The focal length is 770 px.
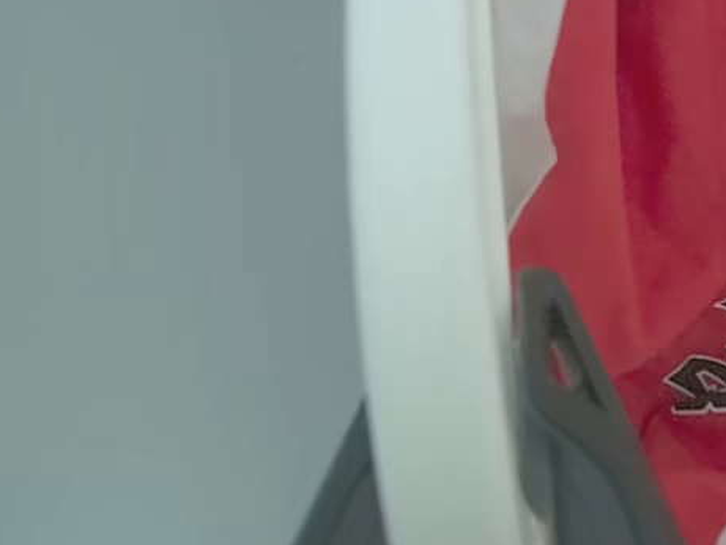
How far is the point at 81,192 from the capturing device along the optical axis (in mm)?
223

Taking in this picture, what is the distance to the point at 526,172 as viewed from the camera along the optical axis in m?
0.129

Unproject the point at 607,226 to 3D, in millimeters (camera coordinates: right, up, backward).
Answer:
(41, 8, -124)

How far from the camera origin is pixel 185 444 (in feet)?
0.717

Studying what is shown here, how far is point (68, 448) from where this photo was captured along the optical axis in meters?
0.218

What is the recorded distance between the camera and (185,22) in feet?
0.741

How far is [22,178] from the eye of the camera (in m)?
0.222

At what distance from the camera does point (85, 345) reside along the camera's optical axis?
0.221 m

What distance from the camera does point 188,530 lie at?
21.6cm

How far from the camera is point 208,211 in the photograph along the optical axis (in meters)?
0.223

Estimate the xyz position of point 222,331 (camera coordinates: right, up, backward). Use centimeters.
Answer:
(-3.8, -1.6, -22.0)
